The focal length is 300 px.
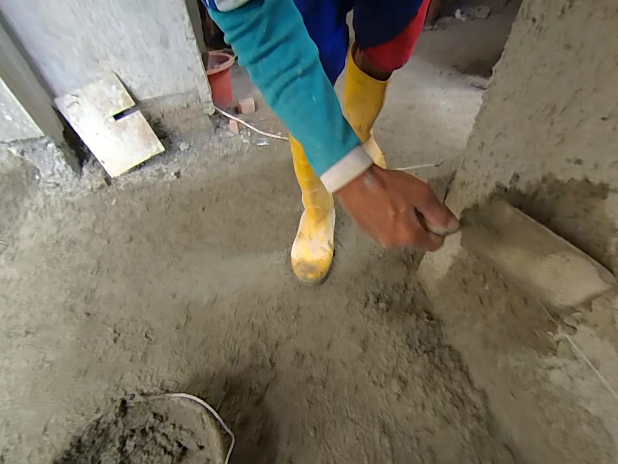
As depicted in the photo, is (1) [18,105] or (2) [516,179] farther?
(1) [18,105]

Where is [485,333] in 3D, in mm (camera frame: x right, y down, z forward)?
(308, 177, 527)

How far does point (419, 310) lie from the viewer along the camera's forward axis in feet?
2.223

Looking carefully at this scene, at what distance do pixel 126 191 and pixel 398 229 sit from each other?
42.02 inches

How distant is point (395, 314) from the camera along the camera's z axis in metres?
0.670

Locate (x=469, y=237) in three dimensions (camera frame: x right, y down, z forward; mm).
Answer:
(211, 7, 398)

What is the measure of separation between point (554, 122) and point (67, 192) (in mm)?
1372

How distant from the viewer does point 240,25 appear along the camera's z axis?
309 millimetres

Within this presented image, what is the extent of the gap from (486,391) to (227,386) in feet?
1.626

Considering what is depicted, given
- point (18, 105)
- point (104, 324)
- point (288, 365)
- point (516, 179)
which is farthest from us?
point (18, 105)

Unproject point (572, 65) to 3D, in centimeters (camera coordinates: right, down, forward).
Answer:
(25.6, -16.1, 29.4)

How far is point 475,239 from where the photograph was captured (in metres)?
0.391

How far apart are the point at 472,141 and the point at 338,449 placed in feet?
1.827

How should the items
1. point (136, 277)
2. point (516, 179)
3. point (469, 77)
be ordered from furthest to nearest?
point (469, 77) > point (136, 277) > point (516, 179)

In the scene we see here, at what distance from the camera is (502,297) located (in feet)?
1.516

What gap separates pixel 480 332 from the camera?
54.2 cm

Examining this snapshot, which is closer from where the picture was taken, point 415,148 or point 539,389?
point 539,389

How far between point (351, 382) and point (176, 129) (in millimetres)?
1163

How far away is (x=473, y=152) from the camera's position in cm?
44.3

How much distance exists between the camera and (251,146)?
1219mm

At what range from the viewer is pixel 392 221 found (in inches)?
12.88

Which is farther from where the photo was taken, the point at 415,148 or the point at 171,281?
the point at 415,148

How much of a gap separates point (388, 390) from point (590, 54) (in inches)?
22.75
